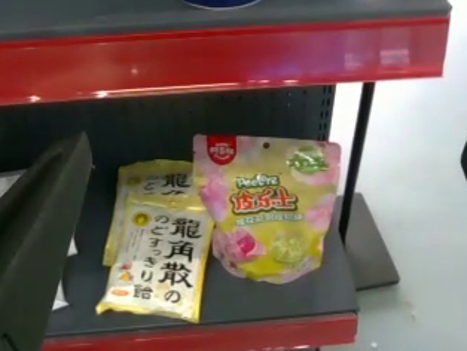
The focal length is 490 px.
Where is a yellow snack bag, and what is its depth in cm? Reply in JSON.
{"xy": [265, 179], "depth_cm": 58.2}
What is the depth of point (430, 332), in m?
1.18
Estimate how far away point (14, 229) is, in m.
0.09
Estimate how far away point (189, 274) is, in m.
0.66
